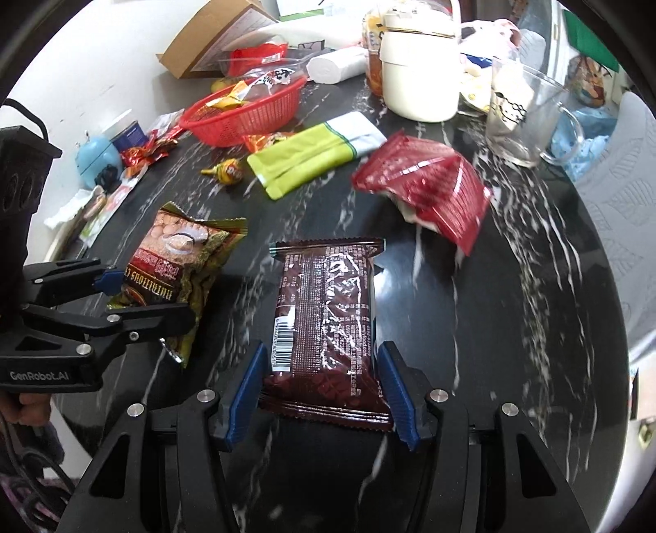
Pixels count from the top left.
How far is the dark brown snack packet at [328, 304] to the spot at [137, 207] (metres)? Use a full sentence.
Taking depth into account, the dark brown snack packet at [328, 304] and the spot at [137, 207] are 0.297 metres apart.
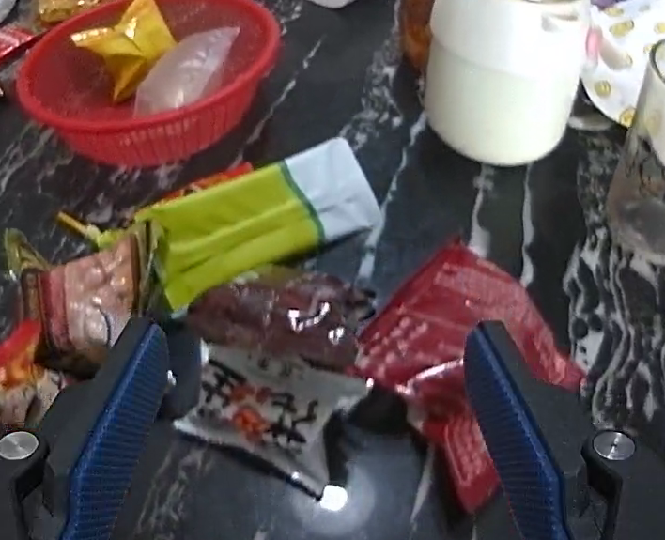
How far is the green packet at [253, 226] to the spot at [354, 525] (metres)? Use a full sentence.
Taking depth into account, the green packet at [253, 226] and the spot at [354, 525] are 0.153 metres apart.
